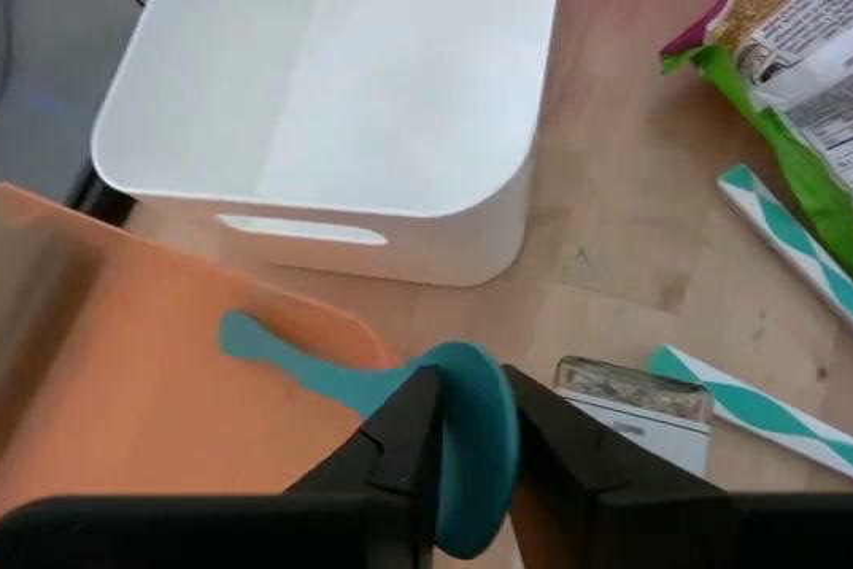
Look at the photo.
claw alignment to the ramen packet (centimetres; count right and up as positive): (11, 7)
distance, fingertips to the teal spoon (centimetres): 2
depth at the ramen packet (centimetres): 15
